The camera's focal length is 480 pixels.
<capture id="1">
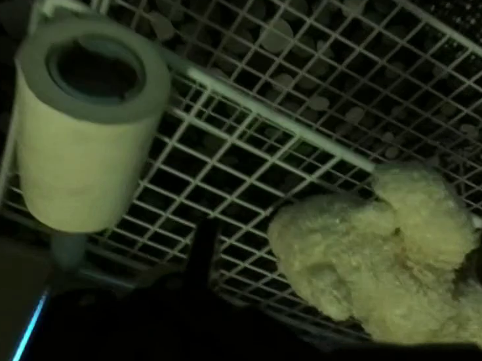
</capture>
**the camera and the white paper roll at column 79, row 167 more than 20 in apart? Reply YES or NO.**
NO

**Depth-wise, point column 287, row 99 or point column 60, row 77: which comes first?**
point column 60, row 77

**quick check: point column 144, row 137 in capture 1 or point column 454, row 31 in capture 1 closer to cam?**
point column 144, row 137 in capture 1

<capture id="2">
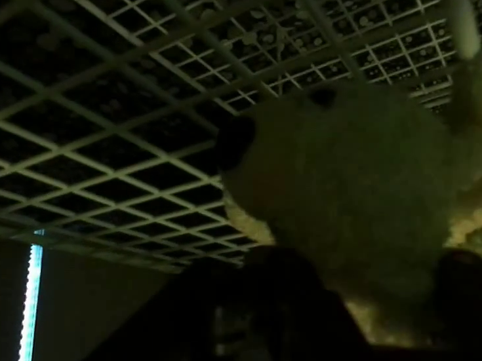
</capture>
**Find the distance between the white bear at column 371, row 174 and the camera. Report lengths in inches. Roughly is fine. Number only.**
5

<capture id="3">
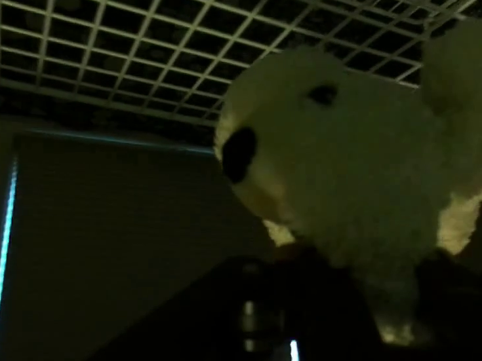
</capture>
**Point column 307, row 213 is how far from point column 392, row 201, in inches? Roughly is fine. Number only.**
1

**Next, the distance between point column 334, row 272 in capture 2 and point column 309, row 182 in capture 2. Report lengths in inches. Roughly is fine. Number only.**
1

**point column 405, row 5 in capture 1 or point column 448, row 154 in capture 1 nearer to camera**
point column 405, row 5 in capture 1

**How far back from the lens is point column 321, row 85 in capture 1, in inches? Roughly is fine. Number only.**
19

